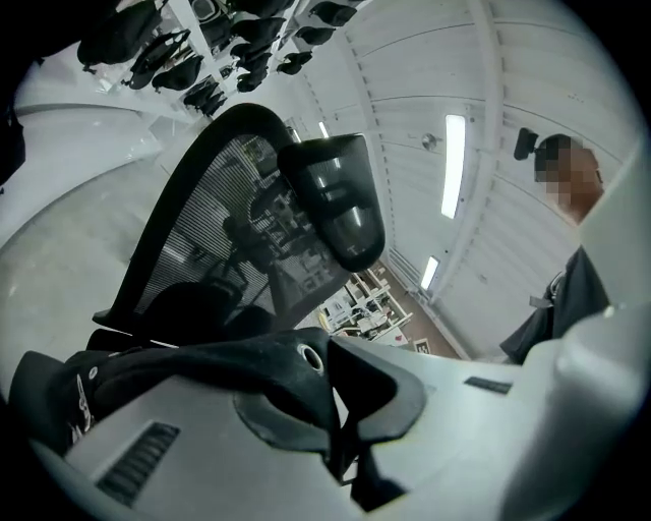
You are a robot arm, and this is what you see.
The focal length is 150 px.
Range to the surface at 466,289? Roughly is fine. Tell me briefly.
Answer:
241 cm, roughly.
Would you say the surface at 382,279 or the surface at 285,186 is farther from the camera? Tell me briefly.
Answer:
The surface at 382,279 sits farther back.
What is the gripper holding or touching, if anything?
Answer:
A black fabric item
Is the camera closer to the headrest @ 335,198 than to the surface at 264,296?
Answer:
Yes.
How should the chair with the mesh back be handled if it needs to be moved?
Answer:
Hold it by its solid frame and move it slowly, without pulling on the mesh.
camera distance: the surface at 247,313 less than the surface at 434,306?
Answer:
Yes.
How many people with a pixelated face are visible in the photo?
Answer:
One person
